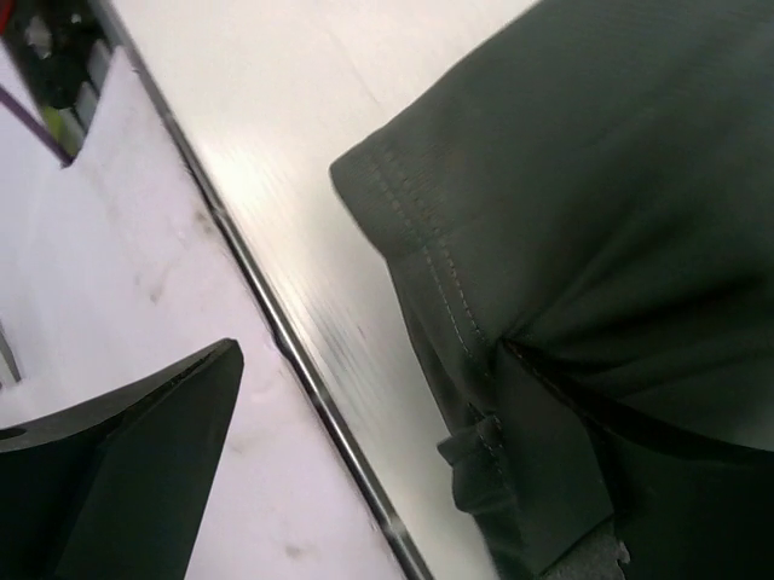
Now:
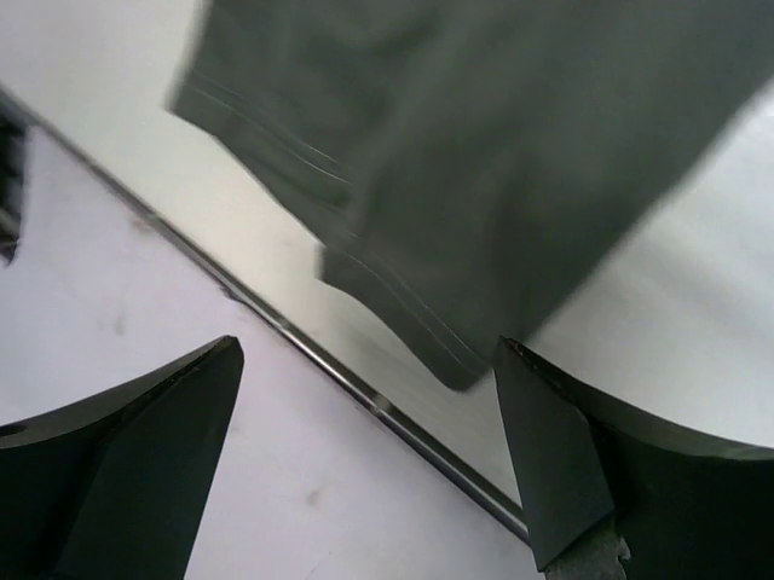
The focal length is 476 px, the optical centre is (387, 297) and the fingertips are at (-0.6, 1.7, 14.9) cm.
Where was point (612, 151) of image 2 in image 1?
out of view
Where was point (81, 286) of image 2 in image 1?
[128, 234]
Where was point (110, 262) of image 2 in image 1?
[163, 232]
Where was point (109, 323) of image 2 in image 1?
[146, 285]
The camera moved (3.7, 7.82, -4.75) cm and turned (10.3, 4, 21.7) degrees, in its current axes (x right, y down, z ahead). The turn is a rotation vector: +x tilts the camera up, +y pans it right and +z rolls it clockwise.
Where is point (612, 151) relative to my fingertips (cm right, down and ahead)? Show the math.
Match in image 1: out of view, so can't triangulate
Depth ≈ 15.7 cm
Right of the camera = (x - centre x) * depth / focal length = (612 - 387) * 15.7 / 476 = 7.4 cm
Down from the camera = (y - centre y) * depth / focal length = (151 - 297) * 15.7 / 476 = -4.8 cm
From the fingertips = (right, down, depth) - fingertips = (7.4, -4.8, 15.7) - (-0.6, 1.7, 14.9) = (8.0, -6.5, 0.8) cm
If I closed now, would that point be between the fingertips? no
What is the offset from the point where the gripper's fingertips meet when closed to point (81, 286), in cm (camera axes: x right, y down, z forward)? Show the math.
Match in image 1: (128, 234)
Lens distortion: small
Without the rotation = (128, 234) rotated by (-10.3, -4, -21.7) degrees = (92, 429)
Disparity in y = 429 - 286 = 143 px
Pixels from centre = 429 - 297 = 132 px
Depth = (focal length * move down - pixels from centre * move ahead) / disparity = (476 * 7.82 - 132 * (-4.75)) / 143 = (3722.32 - (-627)) / 143 = 4349.32 / 143 = 30.4 cm
Right of the camera ≈ -19.8 cm
Down from the camera ≈ -0.7 cm
From the fingertips = (right, down, depth) - fingertips = (-19.8, -0.7, 30.4) - (-0.6, 1.7, 14.9) = (-19.2, -2.4, 15.5) cm
If I closed now, would that point be between the fingertips? no
